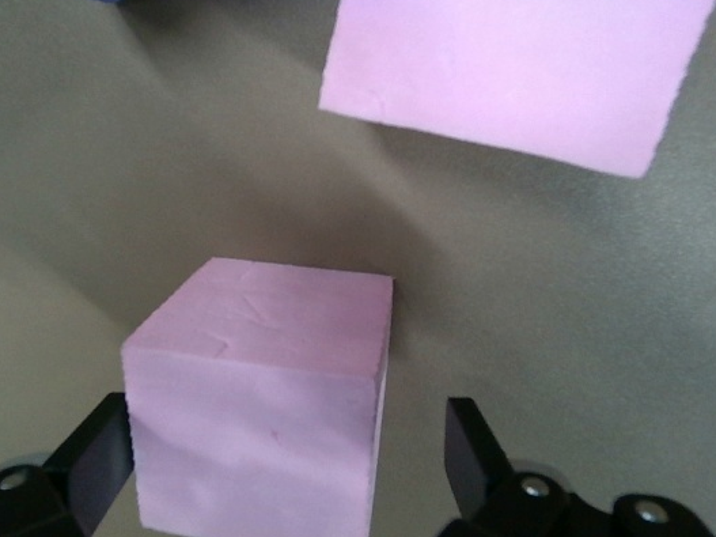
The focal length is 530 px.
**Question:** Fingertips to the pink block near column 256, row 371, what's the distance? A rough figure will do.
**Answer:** about 5cm

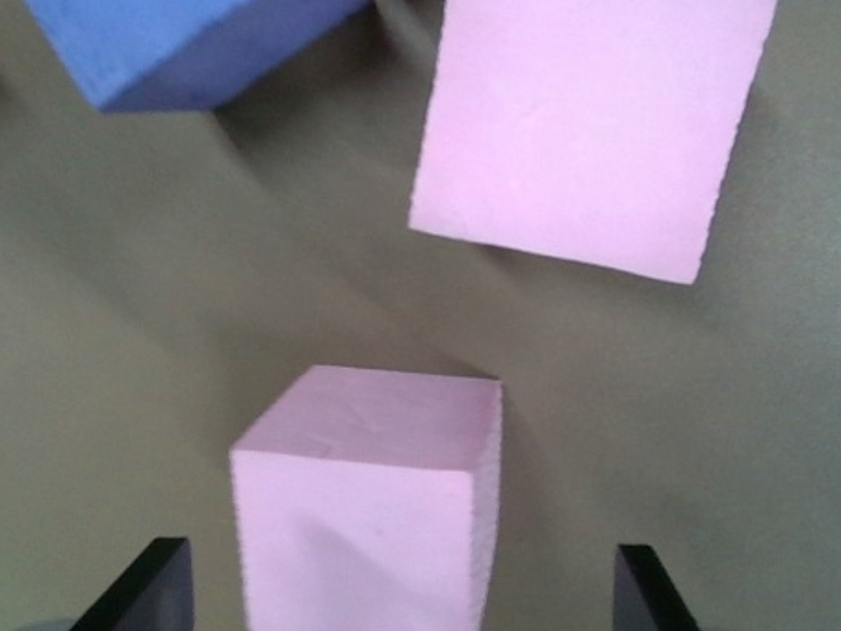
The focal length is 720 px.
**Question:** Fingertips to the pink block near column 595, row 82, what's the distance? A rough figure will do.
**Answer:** about 12cm

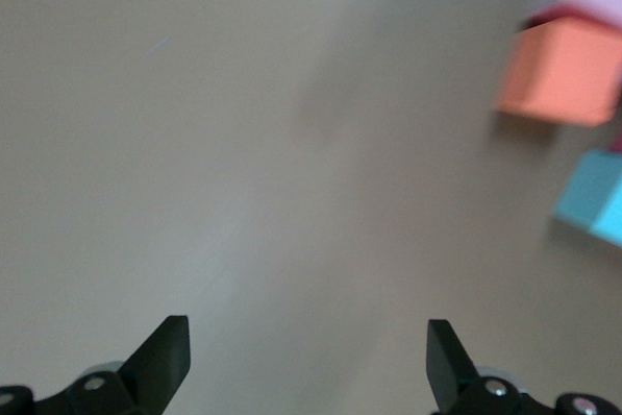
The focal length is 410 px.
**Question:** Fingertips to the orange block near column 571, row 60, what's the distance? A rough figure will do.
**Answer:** about 25cm

